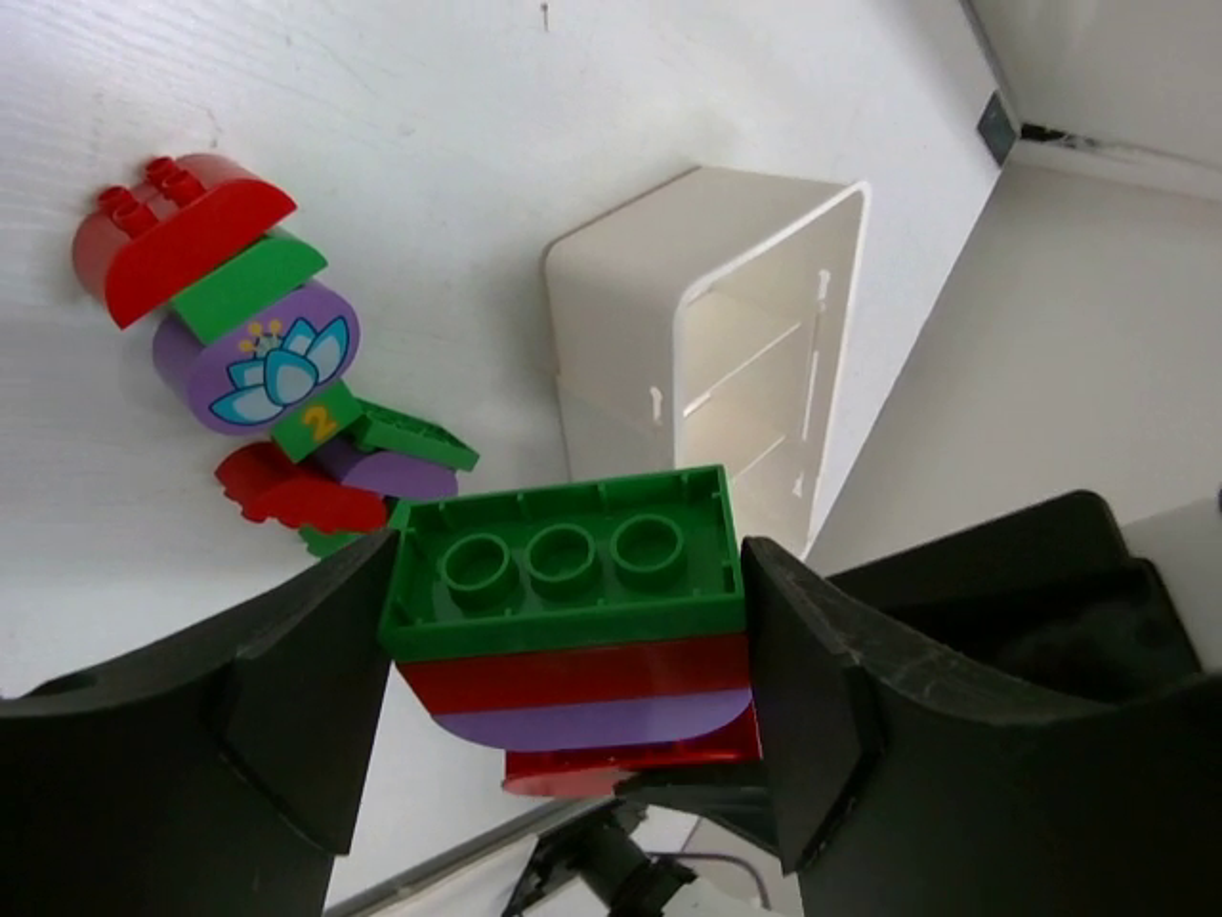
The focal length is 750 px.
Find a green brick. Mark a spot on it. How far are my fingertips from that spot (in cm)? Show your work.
Where the fingertips would meet: pixel (569, 550), depth ≈ 14.9 cm
Green brick: pixel (625, 558), depth ≈ 13.4 cm
Forward = object depth - fingertip depth = 13.4 - 14.9 = -1.5 cm
Right of the fingertips ≈ 1.0 cm
Down from the fingertips ≈ 0.0 cm
Distance = √(forward² + right² + down²) = √((-1.5)² + 1.0² + 0.0²) = 1.8 cm
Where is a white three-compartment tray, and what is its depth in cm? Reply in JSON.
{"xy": [655, 300], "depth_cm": 29.8}
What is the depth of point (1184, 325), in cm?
71.3
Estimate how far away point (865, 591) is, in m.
0.190
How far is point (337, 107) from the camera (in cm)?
25.8
